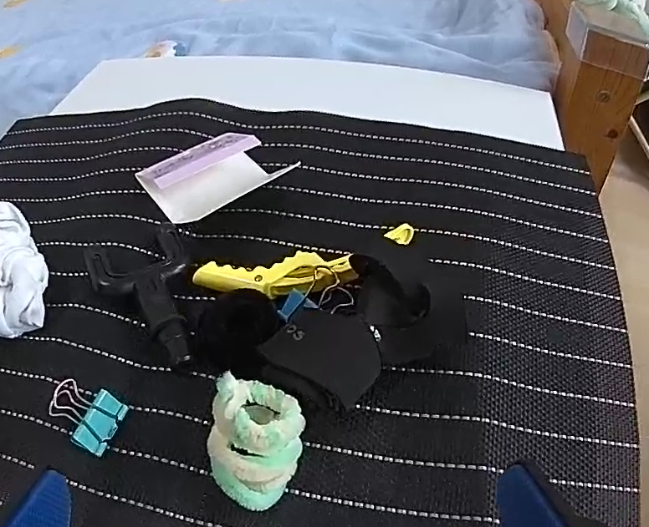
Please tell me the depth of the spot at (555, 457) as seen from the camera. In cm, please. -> 18.3cm.
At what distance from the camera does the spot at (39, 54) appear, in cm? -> 59.2cm.
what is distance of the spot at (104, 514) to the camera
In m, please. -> 0.170m.
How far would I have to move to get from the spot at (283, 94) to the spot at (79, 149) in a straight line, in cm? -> 14.9cm.
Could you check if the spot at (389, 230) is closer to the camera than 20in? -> Yes.
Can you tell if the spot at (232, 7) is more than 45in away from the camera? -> No.
